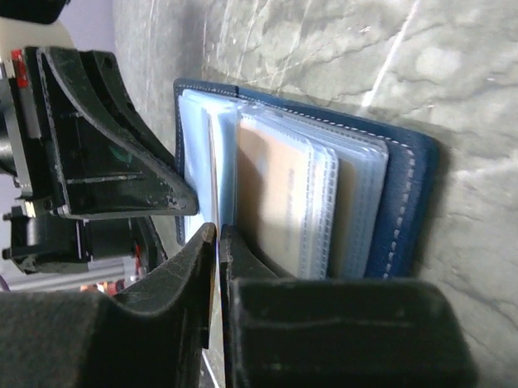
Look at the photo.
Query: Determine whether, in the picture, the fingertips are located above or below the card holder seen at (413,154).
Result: below
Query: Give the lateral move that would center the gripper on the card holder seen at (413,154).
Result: right 44 millimeters
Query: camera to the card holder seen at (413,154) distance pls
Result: about 76 millimeters
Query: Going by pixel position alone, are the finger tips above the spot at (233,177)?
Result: no
